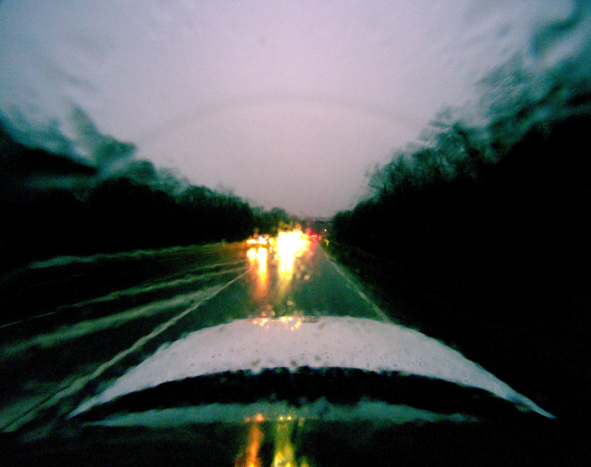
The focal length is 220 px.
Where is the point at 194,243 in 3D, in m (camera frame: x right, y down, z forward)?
(-14.05, 1.45, 29.54)

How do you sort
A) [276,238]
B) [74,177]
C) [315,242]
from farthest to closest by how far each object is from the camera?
[276,238] > [315,242] > [74,177]

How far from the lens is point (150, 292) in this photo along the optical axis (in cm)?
640

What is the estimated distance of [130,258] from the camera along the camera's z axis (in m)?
16.4

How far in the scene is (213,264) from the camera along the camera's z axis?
37.6ft

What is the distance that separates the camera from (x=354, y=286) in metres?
6.44

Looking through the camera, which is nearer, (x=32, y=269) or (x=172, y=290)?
(x=172, y=290)

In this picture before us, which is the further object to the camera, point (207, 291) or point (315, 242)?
point (315, 242)

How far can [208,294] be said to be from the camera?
595 cm

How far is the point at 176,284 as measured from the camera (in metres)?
7.19

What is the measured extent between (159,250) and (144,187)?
6427 millimetres

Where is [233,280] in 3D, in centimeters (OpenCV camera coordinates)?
(-222, 161, 742)

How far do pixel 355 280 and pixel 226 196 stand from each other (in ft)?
134

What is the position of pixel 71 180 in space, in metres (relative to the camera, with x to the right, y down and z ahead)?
(-17.35, -3.89, 16.85)

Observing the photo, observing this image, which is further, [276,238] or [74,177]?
[276,238]

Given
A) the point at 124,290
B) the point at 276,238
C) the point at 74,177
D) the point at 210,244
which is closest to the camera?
the point at 124,290

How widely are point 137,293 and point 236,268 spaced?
3.99 meters

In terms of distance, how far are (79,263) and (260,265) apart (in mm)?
13832

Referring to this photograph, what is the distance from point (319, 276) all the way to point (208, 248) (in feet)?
68.3

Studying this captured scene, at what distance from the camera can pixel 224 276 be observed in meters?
8.74

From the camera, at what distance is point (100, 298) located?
554 cm

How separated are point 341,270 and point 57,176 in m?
21.9

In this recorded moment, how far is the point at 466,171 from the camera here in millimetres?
8941
